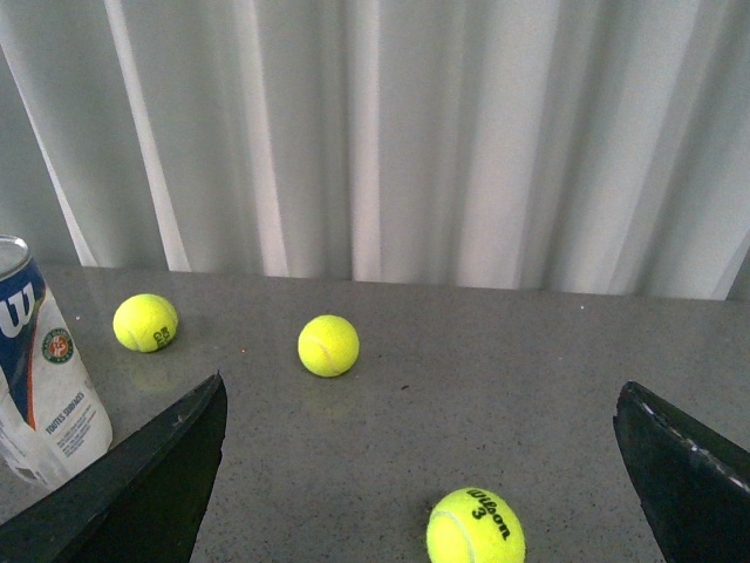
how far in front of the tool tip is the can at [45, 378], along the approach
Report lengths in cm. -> 18.6 cm
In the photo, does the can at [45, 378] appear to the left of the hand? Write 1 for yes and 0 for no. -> 1
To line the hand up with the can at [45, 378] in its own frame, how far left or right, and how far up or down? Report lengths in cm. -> left by 25.3 cm; down by 16.0 cm
